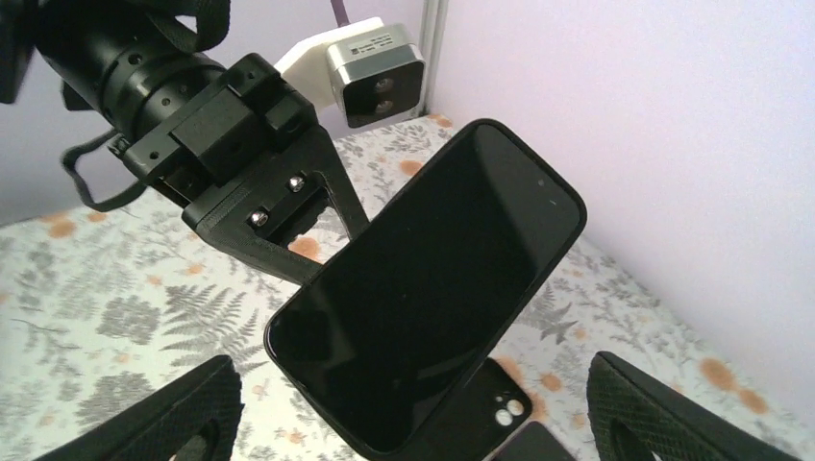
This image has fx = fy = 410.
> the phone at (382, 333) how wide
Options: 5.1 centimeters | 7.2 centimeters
7.2 centimeters
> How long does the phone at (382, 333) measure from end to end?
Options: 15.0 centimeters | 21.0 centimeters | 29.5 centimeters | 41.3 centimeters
15.0 centimeters
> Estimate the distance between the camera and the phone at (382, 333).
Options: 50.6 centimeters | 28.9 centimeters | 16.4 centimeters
16.4 centimeters
